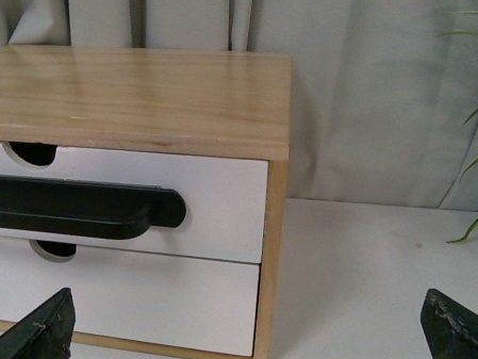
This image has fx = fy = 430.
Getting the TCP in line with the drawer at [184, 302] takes 1 inch left and 6 inches down.
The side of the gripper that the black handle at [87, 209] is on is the left.
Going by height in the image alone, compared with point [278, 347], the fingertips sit higher.
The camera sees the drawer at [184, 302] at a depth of 13 inches.
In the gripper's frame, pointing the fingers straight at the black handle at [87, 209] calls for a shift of 3 inches left and 3 inches down.
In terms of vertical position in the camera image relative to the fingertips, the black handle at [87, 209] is further up.
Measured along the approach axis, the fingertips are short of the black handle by 7 inches.
